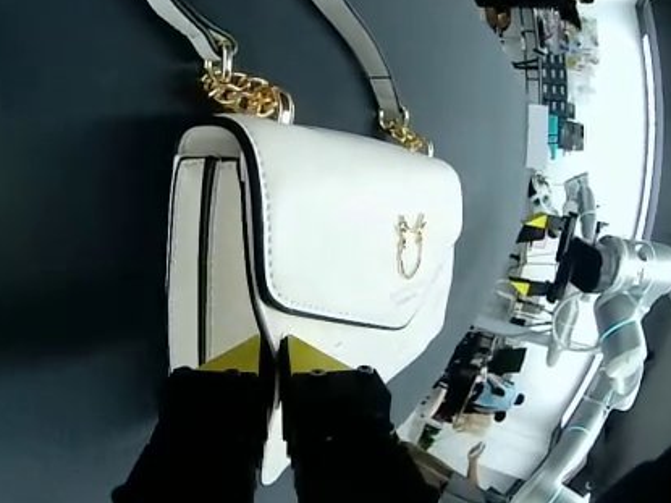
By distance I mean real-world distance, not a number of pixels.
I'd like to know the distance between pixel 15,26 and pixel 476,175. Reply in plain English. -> Approximately 0.577 m.
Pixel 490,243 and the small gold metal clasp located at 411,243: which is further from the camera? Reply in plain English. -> I'd go with pixel 490,243.
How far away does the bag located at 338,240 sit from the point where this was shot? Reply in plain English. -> About 0.126 m from the camera.
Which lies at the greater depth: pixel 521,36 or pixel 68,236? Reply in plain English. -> pixel 521,36
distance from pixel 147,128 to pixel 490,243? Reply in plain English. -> ~0.809 m
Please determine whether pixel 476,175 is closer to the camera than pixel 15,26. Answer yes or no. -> No.
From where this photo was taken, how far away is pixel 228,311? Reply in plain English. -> Depth: 0.123 m.
